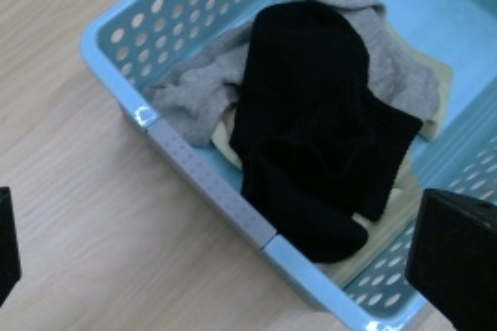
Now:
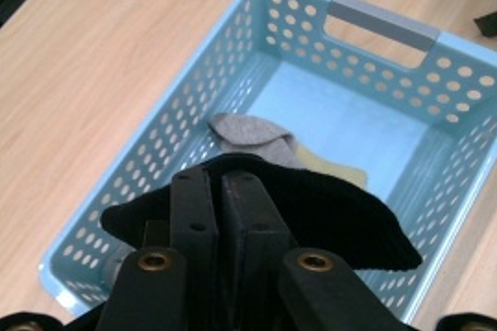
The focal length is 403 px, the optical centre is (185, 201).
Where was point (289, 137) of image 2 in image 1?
[380, 9]
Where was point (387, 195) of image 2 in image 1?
[469, 100]
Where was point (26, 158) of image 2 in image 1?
out of view
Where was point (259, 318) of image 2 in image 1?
on the gripper
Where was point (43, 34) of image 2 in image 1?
out of view
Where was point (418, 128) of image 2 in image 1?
out of view
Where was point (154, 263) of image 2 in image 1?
on the gripper
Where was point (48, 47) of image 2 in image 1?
out of view
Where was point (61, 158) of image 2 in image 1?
out of view
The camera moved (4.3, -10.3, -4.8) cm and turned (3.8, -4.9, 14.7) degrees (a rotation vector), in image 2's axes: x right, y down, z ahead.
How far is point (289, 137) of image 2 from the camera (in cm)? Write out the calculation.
In image 1: (380, 9)
Lens distortion: small
Corrected for the turn = (380, 9) rotated by (-3.8, 4.9, -14.7) degrees = (363, -14)
Disparity in y = -14 − 137 = -151 px
Pixels from centre = -14 − 201 = -215 px
Depth = (focal length × move down − pixels from centre × move ahead) / disparity = (403 × (-10.3) − (-215) × (-4.8)) / (-151) = (-4150.9 − 1032) / (-151) = -5182.9 / (-151) = 34.3 cm
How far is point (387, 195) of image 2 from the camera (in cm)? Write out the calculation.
In image 1: (469, 100)
Lens distortion: small
Corrected for the turn = (469, 100) rotated by (-3.8, 4.9, -14.7) degrees = (483, 47)
Disparity in y = 47 − 195 = -148 px
Pixels from centre = 47 − 201 = -154 px
Depth = (focal length × move down − pixels from centre × move ahead) / disparity = (403 × (-10.3) − (-154) × (-4.8)) / (-148) = (-4150.9 − 739.2) / (-148) = -4890.1 / (-148) = 33.0 cm
